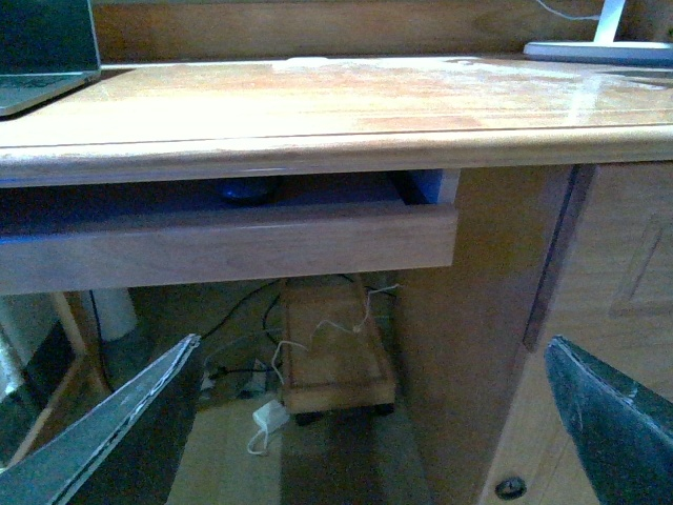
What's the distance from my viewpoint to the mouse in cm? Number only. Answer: 30.5
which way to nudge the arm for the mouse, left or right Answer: left
